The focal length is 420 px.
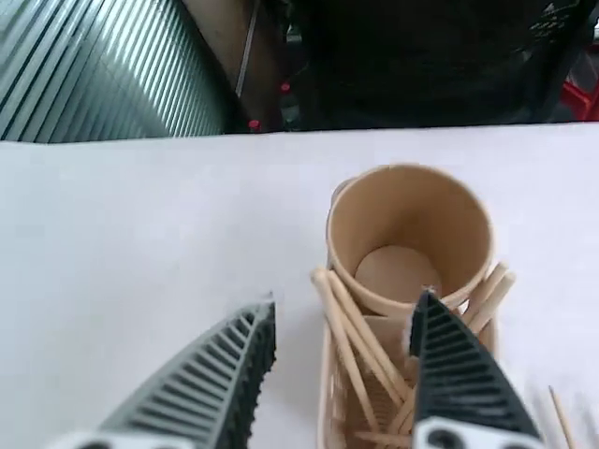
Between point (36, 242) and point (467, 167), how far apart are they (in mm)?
447

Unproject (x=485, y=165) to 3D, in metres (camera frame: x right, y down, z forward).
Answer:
(0.171, -0.058, 0.392)

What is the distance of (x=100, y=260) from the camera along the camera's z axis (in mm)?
427

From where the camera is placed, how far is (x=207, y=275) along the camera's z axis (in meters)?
0.396

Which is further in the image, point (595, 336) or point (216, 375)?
point (595, 336)

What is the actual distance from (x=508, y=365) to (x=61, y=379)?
1.227 feet

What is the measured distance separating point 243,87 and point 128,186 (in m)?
0.837

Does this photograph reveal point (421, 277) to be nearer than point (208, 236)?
Yes

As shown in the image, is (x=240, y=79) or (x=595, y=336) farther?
(x=240, y=79)

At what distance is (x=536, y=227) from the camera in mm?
356

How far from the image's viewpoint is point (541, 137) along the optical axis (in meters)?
0.394

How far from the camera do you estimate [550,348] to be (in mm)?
313

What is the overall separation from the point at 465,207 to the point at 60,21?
2.525 feet

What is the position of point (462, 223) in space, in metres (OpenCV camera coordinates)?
(0.084, -0.002, 0.220)

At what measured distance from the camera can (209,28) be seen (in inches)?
40.55

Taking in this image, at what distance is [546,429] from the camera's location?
29.1 centimetres

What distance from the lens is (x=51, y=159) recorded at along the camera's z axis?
1.662ft

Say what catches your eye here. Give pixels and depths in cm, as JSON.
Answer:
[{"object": "cups", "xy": [409, 238], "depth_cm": 26.7}]
